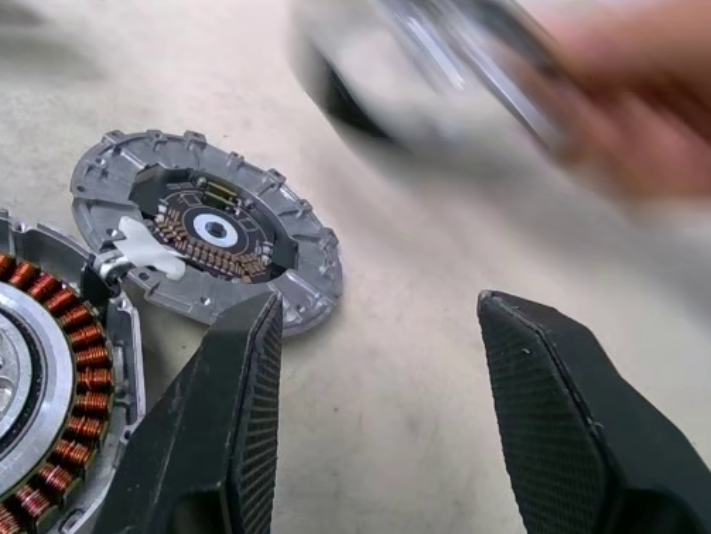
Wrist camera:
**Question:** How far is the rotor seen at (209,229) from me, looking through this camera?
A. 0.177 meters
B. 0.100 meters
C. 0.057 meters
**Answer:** A.

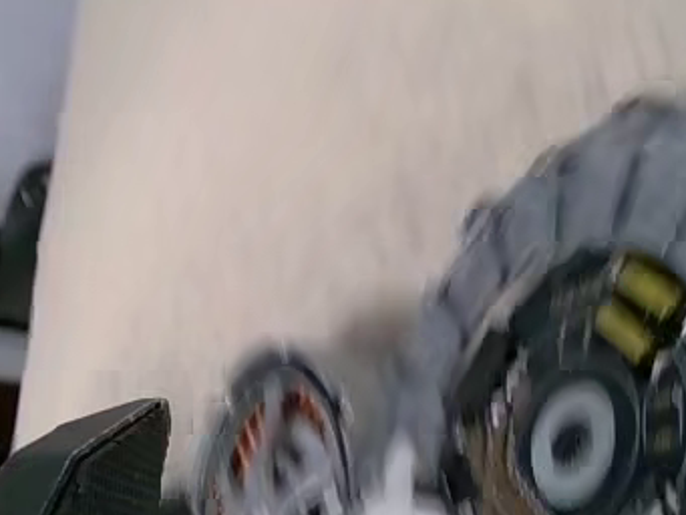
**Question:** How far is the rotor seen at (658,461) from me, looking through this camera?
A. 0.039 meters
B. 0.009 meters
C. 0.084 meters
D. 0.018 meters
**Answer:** C.

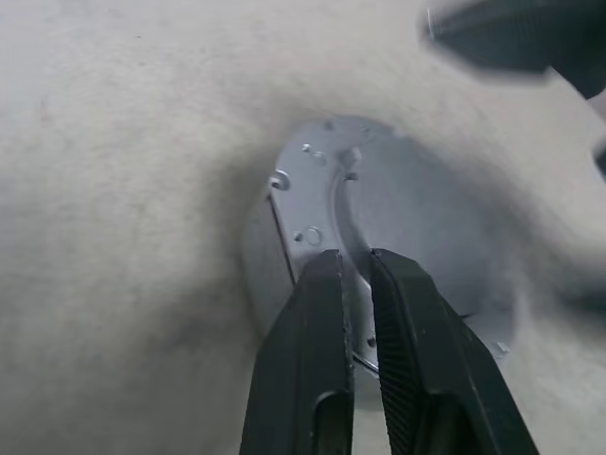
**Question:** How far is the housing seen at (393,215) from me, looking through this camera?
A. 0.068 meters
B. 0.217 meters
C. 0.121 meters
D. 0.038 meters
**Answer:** C.

